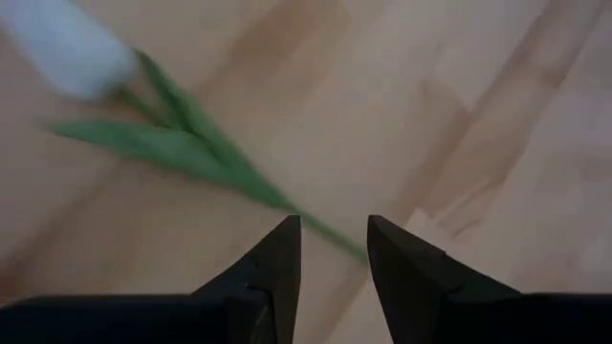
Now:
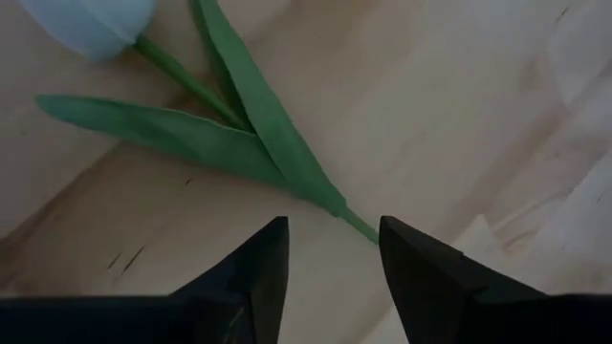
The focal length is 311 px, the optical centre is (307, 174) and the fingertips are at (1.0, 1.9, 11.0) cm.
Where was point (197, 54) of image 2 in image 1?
[155, 101]
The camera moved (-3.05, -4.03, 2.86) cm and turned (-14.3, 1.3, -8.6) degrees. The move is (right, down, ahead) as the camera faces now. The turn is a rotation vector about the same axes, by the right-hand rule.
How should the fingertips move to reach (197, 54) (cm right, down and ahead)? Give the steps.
Same point in image 1: (155, 101)
Lens distortion: small
With the camera's turn undone = (155, 101) rotated by (14.3, -1.3, 8.6) degrees = (149, -16)
Shift in y = -16 − 54 = -70 px
Pixels from centre = -16 − 174 = -190 px
Depth = (focal length × move down − pixels from centre × move ahead) / shift = (311 × (-4.03) − (-190) × 2.86) / (-70) = (-1253.33 − (-543.4)) / (-70) = -709.93 / (-70) = 10.1 cm
Right of the camera = (x − centre x) × depth / focal length = (197 − 307) × 10.1 / 311 = -3.6 cm
Down from the camera = (y − centre y) × depth / focal length = (54 − 174) × 10.1 / 311 = -3.9 cm
From the fingertips = (right, down, depth) − fingertips = (-3.6, -3.9, 10.1) − (1.0, 1.9, 11.0) = (-4.6, -5.8, -0.9) cm
If I closed now, would that point be between the fingertips? no
